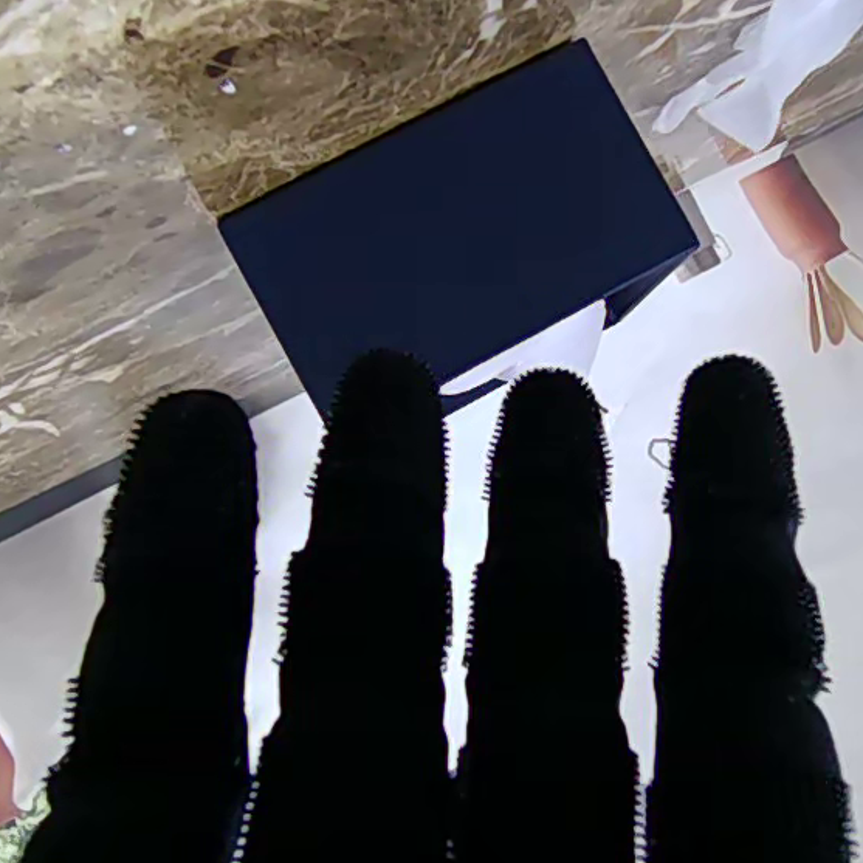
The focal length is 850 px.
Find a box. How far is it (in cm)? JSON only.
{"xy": [454, 220], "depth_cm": 25.2}
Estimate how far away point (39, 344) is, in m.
0.27
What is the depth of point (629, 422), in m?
0.67
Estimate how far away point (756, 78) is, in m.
0.39
